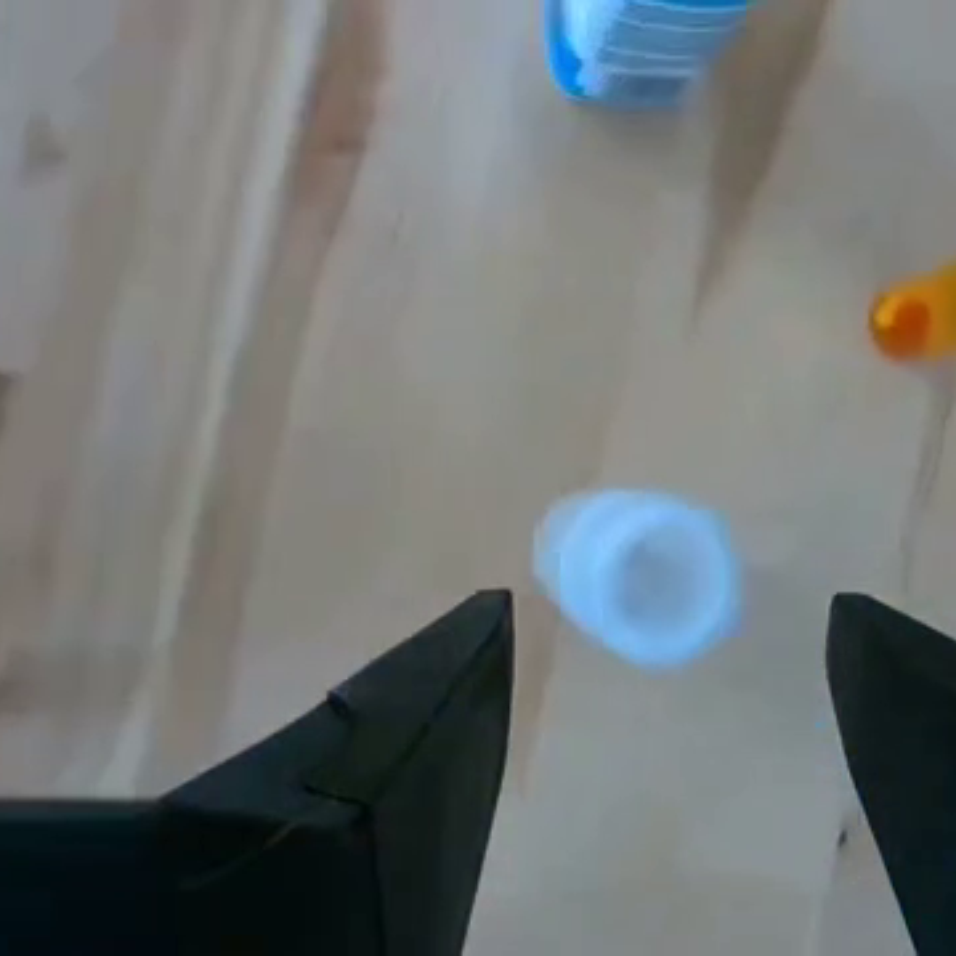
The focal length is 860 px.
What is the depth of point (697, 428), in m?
0.23
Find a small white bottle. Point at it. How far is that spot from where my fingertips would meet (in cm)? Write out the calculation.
Where the fingertips would meet: at (688, 635), depth ≈ 11.0 cm
Small white bottle: at (636, 566), depth ≈ 22.6 cm
Ahead = object depth - fingertip depth = 22.6 - 11.0 = 11.6 cm
Right of the fingertips ≈ -0.3 cm
Down from the fingertips ≈ 0.2 cm
Distance = sqrt(ahead^2 + right^2 + down^2) = sqrt(11.6^2 + (-0.3)^2 + 0.2^2) = 11.6 cm
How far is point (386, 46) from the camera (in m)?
0.21
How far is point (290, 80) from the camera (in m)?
0.20
